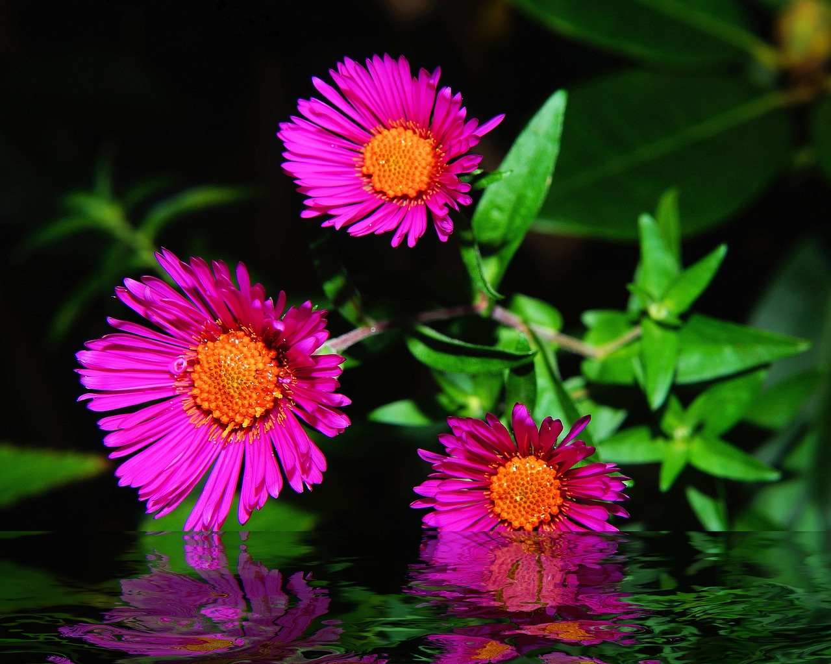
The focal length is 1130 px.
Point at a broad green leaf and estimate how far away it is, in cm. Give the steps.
Position in the image: (663, 152)
Endpoints: (554, 182), (785, 120)
Size in the image = sqrt((785 - 554)^2 + (182 - 120)^2) = 239 px
Physical size: about 5.4 cm
Distance = focal length * physical size / size in the image = 1130 * 5.4 / 239 = 25.5 cm
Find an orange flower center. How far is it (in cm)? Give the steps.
Position in the image: (236, 378)
Endpoints: (234, 330), (239, 427)
Size in the image = sqrt((239 - 234)^2 + (427 - 330)^2) = 97 px
Physical size: about 1.4 cm
Distance = focal length * physical size / size in the image = 1130 * 1.4 / 97 = 16.3 cm
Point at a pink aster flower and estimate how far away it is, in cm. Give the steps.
Position in the image: (212, 391)
Endpoints: (130, 279), (299, 491)
Size in the image = sqrt((299 - 130)^2 + (491 - 279)^2) = 271 px
Physical size: about 3.8 cm
Distance = focal length * physical size / size in the image = 1130 * 3.8 / 271 = 15.8 cm
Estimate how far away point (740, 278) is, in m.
0.29
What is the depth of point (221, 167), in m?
0.33
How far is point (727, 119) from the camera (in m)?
0.27
